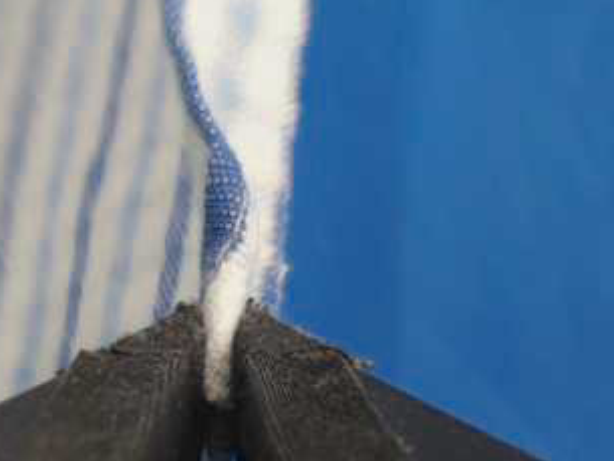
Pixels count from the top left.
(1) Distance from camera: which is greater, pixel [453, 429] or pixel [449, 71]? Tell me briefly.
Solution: Looks like pixel [449, 71].
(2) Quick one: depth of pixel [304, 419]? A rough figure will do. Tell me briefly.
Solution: Depth: 11 centimetres.
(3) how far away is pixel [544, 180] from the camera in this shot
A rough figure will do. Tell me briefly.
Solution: That's 26 centimetres.
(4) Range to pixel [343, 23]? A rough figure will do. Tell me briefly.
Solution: 27 centimetres or so.
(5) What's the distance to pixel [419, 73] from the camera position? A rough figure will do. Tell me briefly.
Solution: Pixel [419, 73] sits about 27 centimetres away.
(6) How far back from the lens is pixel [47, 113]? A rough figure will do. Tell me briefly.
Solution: That's 26 centimetres.
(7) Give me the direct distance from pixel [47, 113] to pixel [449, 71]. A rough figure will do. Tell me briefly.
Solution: Around 8 centimetres.
